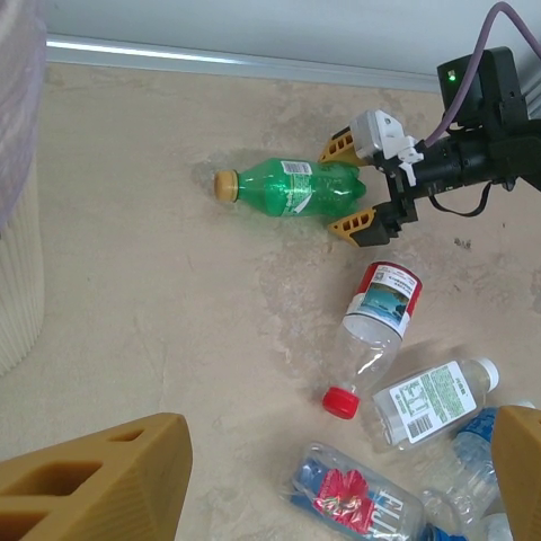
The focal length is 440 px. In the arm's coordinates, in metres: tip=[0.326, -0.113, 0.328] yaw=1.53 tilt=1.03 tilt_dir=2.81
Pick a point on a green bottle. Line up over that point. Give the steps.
Green bottle: at (278, 186)
Spot straight below the gripper: (165, 484)
Error right in the picture ≈ 0.053 m
Error up in the picture ≈ 0.267 m
Picture right, in the arm's axes = (cos(yaw), sin(yaw)) = (cos(1.53), sin(1.53)) = (0.041, 0.999)
Picture up, in the arm's axes = (-sin(yaw), cos(yaw)) = (-0.999, 0.041)
Move = error right × picture right + error up × picture up = 0.053 × (0.041, 0.999) + 0.267 × (-0.999, 0.041) = (-0.265, 0.064) m
New position = tip + move = (0.326, -0.113) + (-0.265, 0.064) = (0.061, -0.049) m
Distance to move = √((-0.265)² + 0.064²) = 0.273 m
Lined up before the move (within 0.02 m)? 0.273 ≥ 0.02, so no
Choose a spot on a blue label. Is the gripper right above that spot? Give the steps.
Blue label: at (481, 423)
Spot straight below the gripper: (165, 484)
Error right in the picture ≈ 0.290 m
Error up in the picture ≈ 0.062 m
Picture right, in the arm's axes = (cos(yaw), sin(yaw)) = (cos(1.53), sin(1.53)) = (0.041, 0.999)
Picture up, in the arm's axes = (-sin(yaw), cos(yaw)) = (-0.999, 0.041)
Move = error right × picture right + error up × picture up = 0.290 × (0.041, 0.999) + 0.062 × (-0.999, 0.041) = (-0.050, 0.292) m
New position = tip + move = (0.326, -0.113) + (-0.050, 0.292) = (0.276, 0.179) m
Distance to move = √((-0.050)² + 0.292²) = 0.296 m
Lined up (within 0.02 m)? 0.296 ≥ 0.02, so no
